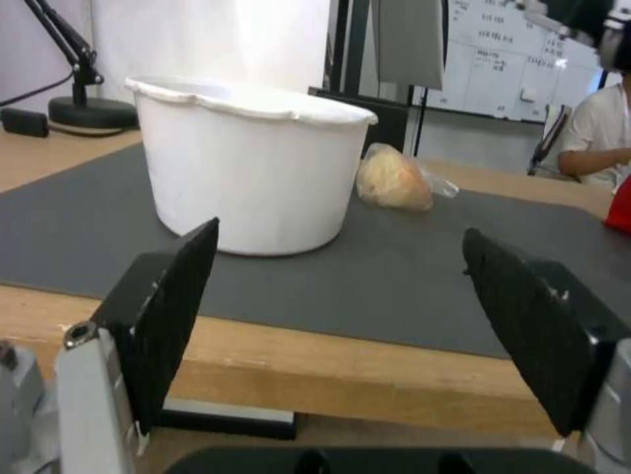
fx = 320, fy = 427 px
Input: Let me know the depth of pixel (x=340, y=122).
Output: Close to 0.252 m.
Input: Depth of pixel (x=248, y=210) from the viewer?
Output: About 0.258 m.
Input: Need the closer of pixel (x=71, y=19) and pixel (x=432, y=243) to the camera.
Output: Pixel (x=432, y=243) is nearer.
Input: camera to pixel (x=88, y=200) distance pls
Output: 0.327 m, roughly.
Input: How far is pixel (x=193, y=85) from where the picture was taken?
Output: It's roughly 0.368 m from the lens.
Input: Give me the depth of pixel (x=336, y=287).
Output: Roughly 0.265 m from the viewpoint.
